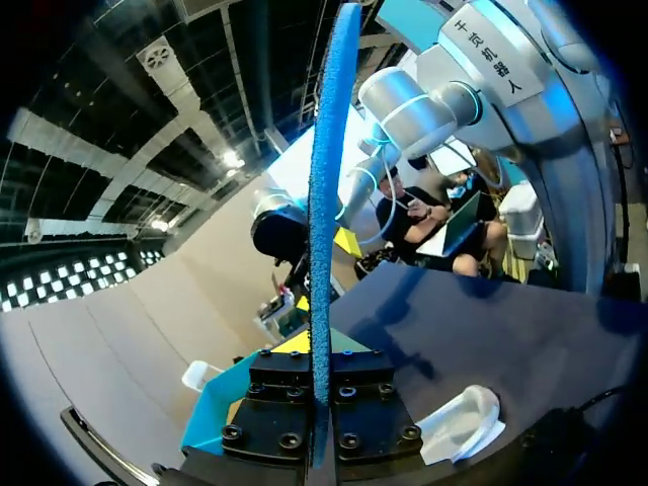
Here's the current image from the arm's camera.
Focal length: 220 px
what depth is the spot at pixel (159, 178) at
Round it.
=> Around 13 feet.
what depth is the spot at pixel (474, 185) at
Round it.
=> Around 6 feet.
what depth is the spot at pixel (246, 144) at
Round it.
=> Around 19 feet.
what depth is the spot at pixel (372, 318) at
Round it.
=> Around 2 feet.
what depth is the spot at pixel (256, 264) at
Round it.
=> Around 8 feet.
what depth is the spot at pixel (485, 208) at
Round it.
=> Around 6 feet.
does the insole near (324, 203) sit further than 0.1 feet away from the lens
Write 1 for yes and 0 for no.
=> 1
